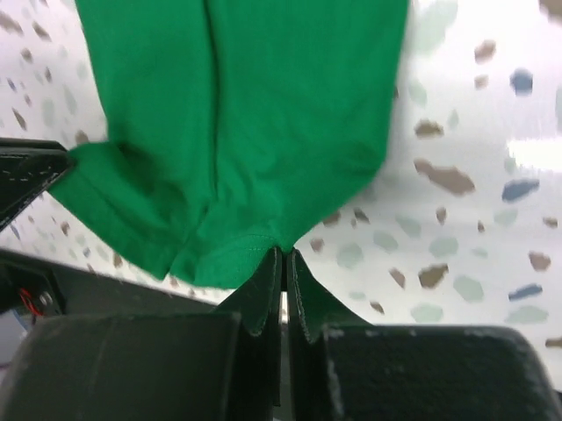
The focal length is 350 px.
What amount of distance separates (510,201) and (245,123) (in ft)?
0.495

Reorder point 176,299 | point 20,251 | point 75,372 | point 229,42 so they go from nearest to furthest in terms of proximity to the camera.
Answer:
1. point 75,372
2. point 229,42
3. point 176,299
4. point 20,251

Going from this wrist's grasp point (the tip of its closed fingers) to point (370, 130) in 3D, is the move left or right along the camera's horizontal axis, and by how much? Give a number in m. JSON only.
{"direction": "right", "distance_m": 0.044}

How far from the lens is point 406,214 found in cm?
19.3

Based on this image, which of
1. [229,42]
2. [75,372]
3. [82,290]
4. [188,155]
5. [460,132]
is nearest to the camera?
[75,372]

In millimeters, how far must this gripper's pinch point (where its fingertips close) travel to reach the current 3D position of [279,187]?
74

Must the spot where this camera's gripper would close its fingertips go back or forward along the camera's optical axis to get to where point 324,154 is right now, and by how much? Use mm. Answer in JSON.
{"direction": "forward", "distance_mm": 46}

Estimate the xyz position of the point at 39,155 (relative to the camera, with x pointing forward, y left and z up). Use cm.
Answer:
(19.9, 14.5, 3.5)

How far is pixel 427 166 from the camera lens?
177 mm

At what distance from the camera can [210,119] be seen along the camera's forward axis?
0.721 ft

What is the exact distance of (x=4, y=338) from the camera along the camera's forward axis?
57.5 centimetres

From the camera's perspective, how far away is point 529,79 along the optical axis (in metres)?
0.145

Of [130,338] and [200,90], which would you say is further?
[200,90]

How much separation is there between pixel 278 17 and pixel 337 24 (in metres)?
0.032

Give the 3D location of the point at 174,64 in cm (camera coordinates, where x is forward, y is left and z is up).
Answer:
(21.7, 7.2, 9.6)

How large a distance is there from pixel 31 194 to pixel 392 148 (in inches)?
8.36

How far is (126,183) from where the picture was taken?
24.3cm

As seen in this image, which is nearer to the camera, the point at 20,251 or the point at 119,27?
the point at 119,27

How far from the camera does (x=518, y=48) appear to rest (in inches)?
5.63

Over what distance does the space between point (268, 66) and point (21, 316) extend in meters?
0.533

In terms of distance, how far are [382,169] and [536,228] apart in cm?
8.0

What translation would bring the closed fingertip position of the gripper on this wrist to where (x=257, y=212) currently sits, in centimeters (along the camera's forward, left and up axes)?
(7.8, 1.9, 2.0)

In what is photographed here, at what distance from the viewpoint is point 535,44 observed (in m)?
0.140

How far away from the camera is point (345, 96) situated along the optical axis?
0.583 feet

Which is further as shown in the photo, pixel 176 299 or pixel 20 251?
pixel 20 251

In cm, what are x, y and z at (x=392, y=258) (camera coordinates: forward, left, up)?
(20.7, -6.3, -2.5)
